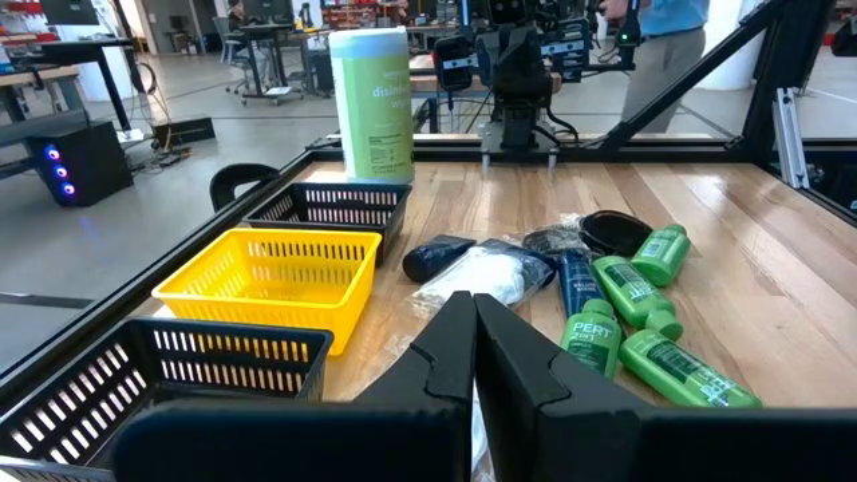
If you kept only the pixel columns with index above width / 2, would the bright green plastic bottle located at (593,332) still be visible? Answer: Yes.
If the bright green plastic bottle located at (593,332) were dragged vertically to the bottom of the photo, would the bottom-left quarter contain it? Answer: No.
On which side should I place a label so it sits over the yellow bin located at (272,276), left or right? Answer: Left.
